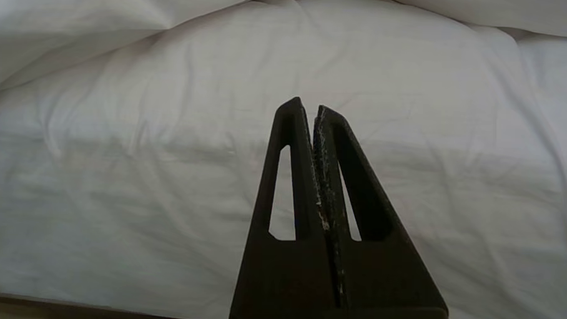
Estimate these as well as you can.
Operator: How far is the spot at pixel column 44, row 155 from where the picture was taken?
a: 497 mm
b: 306 mm
Robot: b
Operator: i need the depth for the spot at pixel column 490, row 224
a: 280 mm
b: 174 mm
Robot: a
Operator: how far away is the spot at pixel column 126, row 123 from the camera in this shot
a: 420 mm
b: 197 mm
c: 288 mm
d: 135 mm
Robot: c
Operator: distance camera the spot at pixel column 446, row 37
a: 1061 mm
b: 306 mm
c: 164 mm
d: 570 mm
Robot: b
Operator: Tell me if the spot at pixel column 421, row 96 is nearer to the camera than 400 mm.
a: Yes
b: No
Robot: a
Operator: How far is the spot at pixel column 44, row 155 to the spot at pixel column 446, row 37?
a: 624 mm
b: 320 mm
c: 1217 mm
d: 164 mm
Robot: b
Operator: What depth does the camera see the spot at pixel column 468, row 60 at?
a: 292 mm
b: 451 mm
c: 699 mm
d: 188 mm
Robot: a
